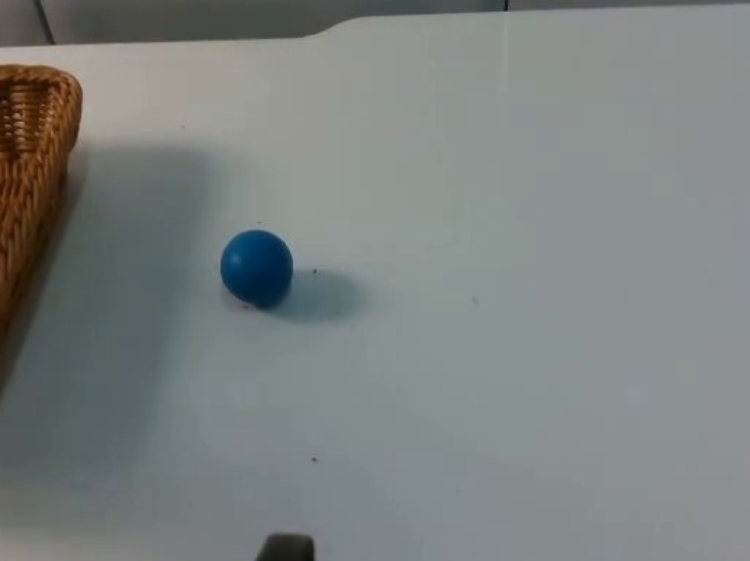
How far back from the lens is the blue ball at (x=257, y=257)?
Maybe 50.1 cm.
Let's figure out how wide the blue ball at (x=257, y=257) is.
It's about 4.2 cm across.
